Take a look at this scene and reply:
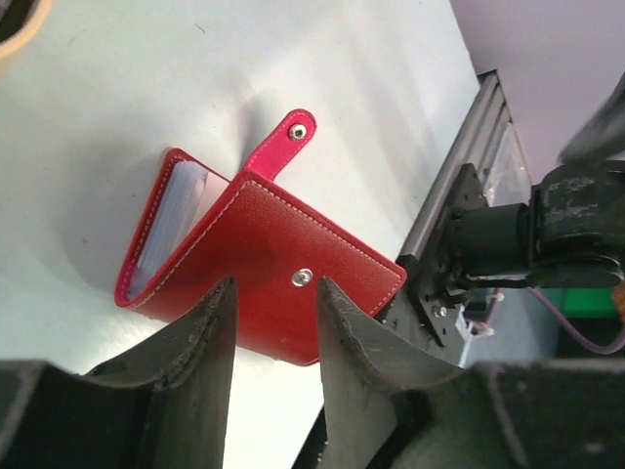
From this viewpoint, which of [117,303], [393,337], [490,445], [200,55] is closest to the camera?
[490,445]

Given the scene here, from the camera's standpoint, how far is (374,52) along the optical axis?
1.147ft

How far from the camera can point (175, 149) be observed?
19.0cm

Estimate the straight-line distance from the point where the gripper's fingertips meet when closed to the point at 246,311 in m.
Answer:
0.03

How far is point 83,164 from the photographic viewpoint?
15.9 cm

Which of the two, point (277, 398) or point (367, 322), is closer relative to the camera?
point (367, 322)

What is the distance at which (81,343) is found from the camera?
0.15 m

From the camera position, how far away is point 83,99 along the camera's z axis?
0.532 feet

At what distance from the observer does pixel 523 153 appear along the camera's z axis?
65.7 cm

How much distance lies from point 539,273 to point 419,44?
0.24 m

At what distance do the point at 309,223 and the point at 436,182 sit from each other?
0.30m

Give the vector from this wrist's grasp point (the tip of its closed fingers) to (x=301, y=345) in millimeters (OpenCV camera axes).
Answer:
(7, 34, 50)

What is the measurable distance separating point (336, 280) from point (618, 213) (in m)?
0.10

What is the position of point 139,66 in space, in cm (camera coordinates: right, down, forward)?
(-7.8, -7.5, 18.3)

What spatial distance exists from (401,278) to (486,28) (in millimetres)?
514

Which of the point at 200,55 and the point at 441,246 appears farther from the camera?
the point at 441,246

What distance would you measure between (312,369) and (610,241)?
8.80 inches

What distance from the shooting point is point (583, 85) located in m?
0.57

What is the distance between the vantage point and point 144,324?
17.2 cm

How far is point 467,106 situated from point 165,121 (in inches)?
16.07

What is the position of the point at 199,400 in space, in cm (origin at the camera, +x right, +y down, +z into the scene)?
(-2.0, 2.9, 7.3)

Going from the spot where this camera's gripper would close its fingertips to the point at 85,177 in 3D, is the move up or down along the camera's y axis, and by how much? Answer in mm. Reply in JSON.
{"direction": "up", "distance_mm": 41}

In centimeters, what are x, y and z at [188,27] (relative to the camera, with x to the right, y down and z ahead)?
(-6.2, -10.4, 20.7)

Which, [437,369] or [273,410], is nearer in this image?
[437,369]

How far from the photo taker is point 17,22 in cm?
12.0

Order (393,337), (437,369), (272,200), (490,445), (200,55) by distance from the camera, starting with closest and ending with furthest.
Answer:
(490,445) → (437,369) → (393,337) → (272,200) → (200,55)

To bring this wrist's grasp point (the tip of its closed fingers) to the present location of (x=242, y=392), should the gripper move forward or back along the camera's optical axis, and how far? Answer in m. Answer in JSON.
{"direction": "forward", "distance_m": 0.059}
